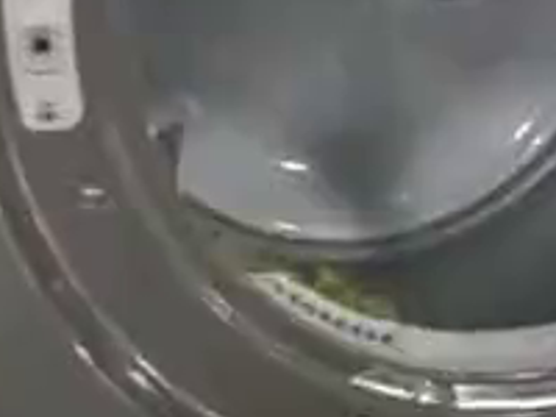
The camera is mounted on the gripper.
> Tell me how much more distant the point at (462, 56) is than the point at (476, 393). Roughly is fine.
about 3in
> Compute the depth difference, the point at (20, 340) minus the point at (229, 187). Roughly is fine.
about -3in
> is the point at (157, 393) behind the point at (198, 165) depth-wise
no
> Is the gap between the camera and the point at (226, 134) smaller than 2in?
no
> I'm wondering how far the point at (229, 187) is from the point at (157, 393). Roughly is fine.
about 3in
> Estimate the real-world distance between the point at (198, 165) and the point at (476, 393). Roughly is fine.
about 3in
